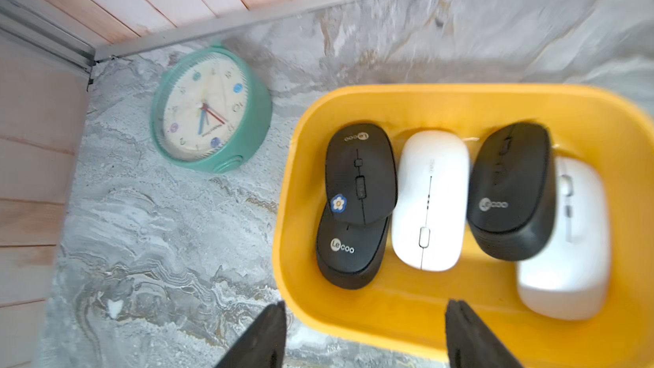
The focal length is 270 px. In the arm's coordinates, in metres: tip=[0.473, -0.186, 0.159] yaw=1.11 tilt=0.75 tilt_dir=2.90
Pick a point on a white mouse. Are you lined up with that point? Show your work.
White mouse: pixel (428, 215)
Where the gripper would land if lowered vertically: (398, 267)
Offset right in the image ≈ 0.027 m
Offset up in the image ≈ 0.038 m
Image right, in the arm's axes = (cos(yaw), sin(yaw)) = (cos(1.11), sin(1.11)) = (0.445, 0.896)
Image up, in the arm's axes = (-sin(yaw), cos(yaw)) = (-0.896, 0.445)
Move = offset right * image right + offset up * image up = 0.027 * (0.445, 0.896) + 0.038 * (-0.896, 0.445) = (-0.022, 0.041) m
Goal = tip + move = (0.473, -0.186) + (-0.022, 0.041) = (0.451, -0.145) m
Length of the move = sqrt((-0.022)^2 + 0.041^2) = 0.047 m
Lined up (within 0.02 m)? 0.047 >= 0.02, so no
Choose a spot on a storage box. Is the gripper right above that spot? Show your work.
Storage box: pixel (621, 350)
Where the gripper would land if lowered vertically: (398, 267)
Offset right in the image ≈ 0.129 m
Offset up in the image ≈ -0.034 m
Image right, in the arm's axes = (cos(yaw), sin(yaw)) = (cos(1.11), sin(1.11)) = (0.445, 0.896)
Image up, in the arm's axes = (-sin(yaw), cos(yaw)) = (-0.896, 0.445)
Move = offset right * image right + offset up * image up = 0.129 * (0.445, 0.896) + (-0.034) * (-0.896, 0.445) = (0.088, 0.100) m
Goal = tip + move = (0.473, -0.186) + (0.088, 0.100) = (0.561, -0.086) m
Length of the move = sqrt(0.088^2 + 0.100^2) = 0.133 m
Lined up (within 0.02 m)? 0.133 >= 0.02, so no
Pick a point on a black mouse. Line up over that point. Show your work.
Black mouse: pixel (513, 179)
Where the gripper would land if lowered vertically: (398, 267)
Offset right in the image ≈ 0.084 m
Offset up in the image ≈ 0.060 m
Image right, in the arm's axes = (cos(yaw), sin(yaw)) = (cos(1.11), sin(1.11)) = (0.445, 0.896)
Image up, in the arm's axes = (-sin(yaw), cos(yaw)) = (-0.896, 0.445)
Move = offset right * image right + offset up * image up = 0.084 * (0.445, 0.896) + 0.060 * (-0.896, 0.445) = (-0.016, 0.102) m
Goal = tip + move = (0.473, -0.186) + (-0.016, 0.102) = (0.457, -0.084) m
Length of the move = sqrt((-0.016)^2 + 0.102^2) = 0.103 m
Already lined up (within 0.02 m)? 0.103 >= 0.02, so no
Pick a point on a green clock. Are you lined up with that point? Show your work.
Green clock: pixel (212, 104)
Where the gripper would land if lowered vertically: (398, 267)
Offset right in the image ≈ -0.185 m
Offset up in the image ≈ 0.148 m
Image right, in the arm's axes = (cos(yaw), sin(yaw)) = (cos(1.11), sin(1.11)) = (0.445, 0.896)
Image up, in the arm's axes = (-sin(yaw), cos(yaw)) = (-0.896, 0.445)
Move = offset right * image right + offset up * image up = -0.185 * (0.445, 0.896) + 0.148 * (-0.896, 0.445) = (-0.215, -0.100) m
Goal = tip + move = (0.473, -0.186) + (-0.215, -0.100) = (0.258, -0.286) m
Length of the move = sqrt((-0.215)^2 + (-0.100)^2) = 0.237 m
Lined up (within 0.02 m)? 0.237 >= 0.02, so no
